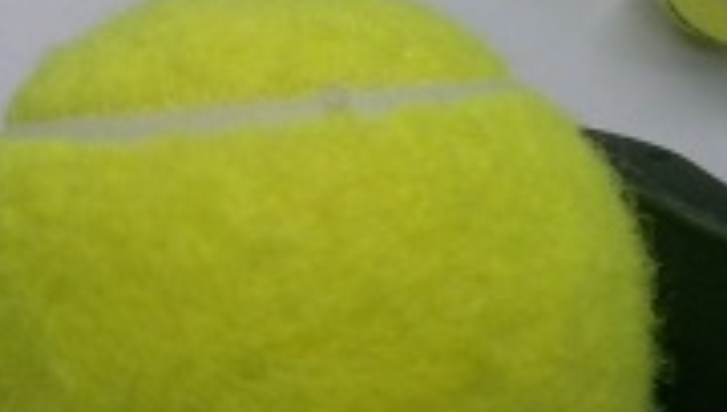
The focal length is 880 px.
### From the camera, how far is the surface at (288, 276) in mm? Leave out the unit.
67

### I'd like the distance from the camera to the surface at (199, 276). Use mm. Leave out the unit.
66

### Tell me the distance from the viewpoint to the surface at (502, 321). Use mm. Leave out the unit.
72

